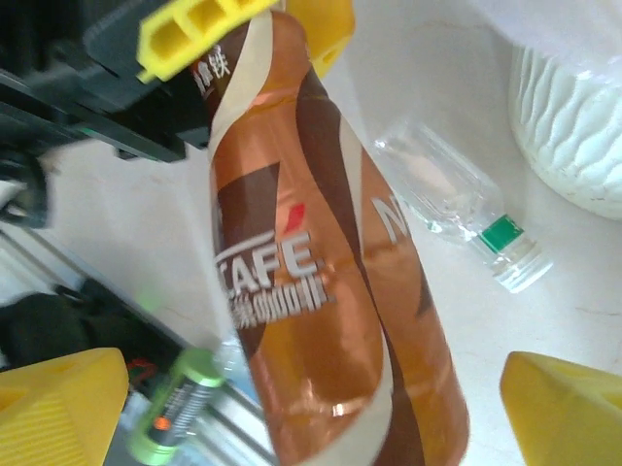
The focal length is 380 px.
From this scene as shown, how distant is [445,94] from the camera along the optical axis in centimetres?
35.5

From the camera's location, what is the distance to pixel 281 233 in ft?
0.30

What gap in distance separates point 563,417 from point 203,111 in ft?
0.45

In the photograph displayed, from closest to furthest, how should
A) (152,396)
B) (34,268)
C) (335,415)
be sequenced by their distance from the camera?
(335,415) < (152,396) < (34,268)

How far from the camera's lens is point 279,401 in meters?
0.09

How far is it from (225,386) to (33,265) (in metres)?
0.35

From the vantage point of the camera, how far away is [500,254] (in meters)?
0.28

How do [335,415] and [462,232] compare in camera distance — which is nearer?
[335,415]

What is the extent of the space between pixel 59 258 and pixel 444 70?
1.733 feet

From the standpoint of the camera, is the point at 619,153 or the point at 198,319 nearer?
the point at 619,153

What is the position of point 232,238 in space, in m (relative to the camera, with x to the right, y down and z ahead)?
(-0.020, 0.001, 0.099)

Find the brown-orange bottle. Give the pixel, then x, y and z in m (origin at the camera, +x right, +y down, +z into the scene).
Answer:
[321, 292], at (0.003, 0.014, 0.091)

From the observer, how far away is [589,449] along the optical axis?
67 mm

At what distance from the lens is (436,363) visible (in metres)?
0.10

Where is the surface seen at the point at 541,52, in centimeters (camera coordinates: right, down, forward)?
(8.1, -6.3, 13.2)

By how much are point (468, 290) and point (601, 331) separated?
0.320 ft

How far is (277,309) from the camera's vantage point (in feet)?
0.30

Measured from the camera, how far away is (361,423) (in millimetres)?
88
